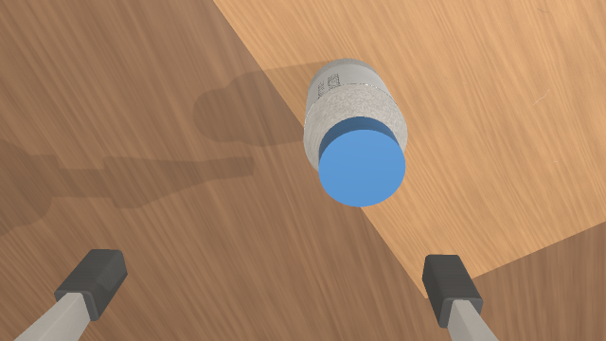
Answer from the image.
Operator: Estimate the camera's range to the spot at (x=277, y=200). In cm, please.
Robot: Depth: 24.4 cm.
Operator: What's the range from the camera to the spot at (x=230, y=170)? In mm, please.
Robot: Roughly 236 mm.
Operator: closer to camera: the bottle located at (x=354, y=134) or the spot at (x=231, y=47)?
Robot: The bottle located at (x=354, y=134) is nearer the lens.
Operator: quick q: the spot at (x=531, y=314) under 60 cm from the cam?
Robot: yes
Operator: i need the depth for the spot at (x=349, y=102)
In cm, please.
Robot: Around 14.4 cm.
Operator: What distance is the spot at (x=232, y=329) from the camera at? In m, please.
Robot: Depth: 0.299 m.
